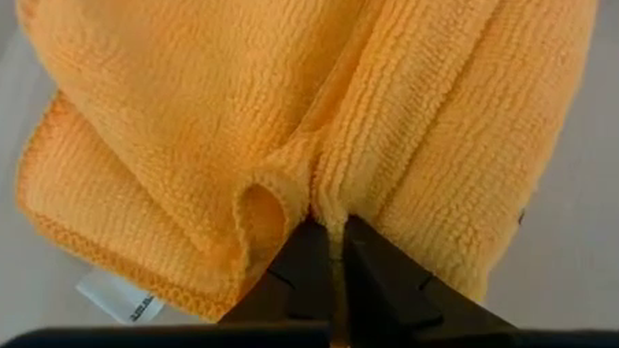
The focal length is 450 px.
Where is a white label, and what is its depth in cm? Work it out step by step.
Location: (111, 304)
Endpoints: (82, 276), (153, 319)
Apparent span = sqrt((153 - 82)^2 + (319 - 276)^2) = 83 px
True span: about 2.0 cm
Depth = focal length * true span / apparent span = 450 * 2.0 / 83 = 10.8 cm
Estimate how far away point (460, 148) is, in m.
0.10
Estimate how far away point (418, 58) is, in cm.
9.6
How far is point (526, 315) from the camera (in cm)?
10.5
